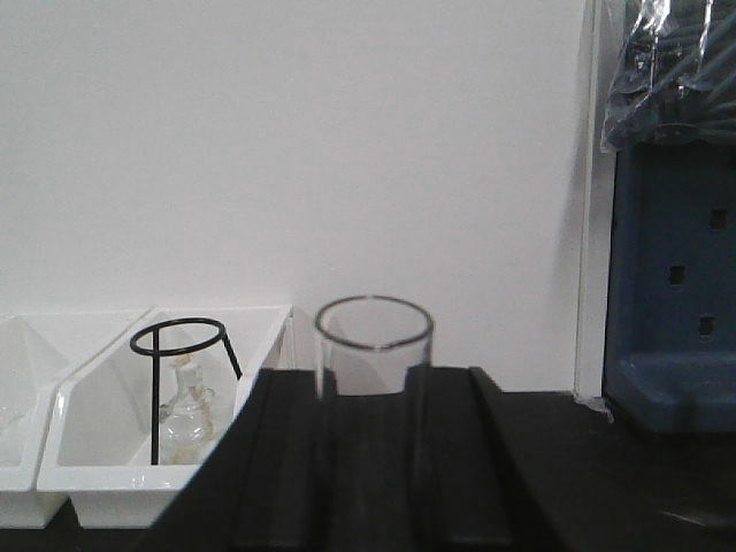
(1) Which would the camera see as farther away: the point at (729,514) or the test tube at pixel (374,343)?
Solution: point at (729,514)
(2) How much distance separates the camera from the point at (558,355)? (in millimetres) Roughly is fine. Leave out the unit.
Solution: 633
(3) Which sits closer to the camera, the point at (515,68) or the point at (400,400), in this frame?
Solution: point at (400,400)
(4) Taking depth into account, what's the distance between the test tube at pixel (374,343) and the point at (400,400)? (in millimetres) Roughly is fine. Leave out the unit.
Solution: 12
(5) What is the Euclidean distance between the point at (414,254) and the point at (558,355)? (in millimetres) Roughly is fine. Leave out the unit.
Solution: 196
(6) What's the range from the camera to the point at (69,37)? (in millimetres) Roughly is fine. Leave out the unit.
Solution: 572
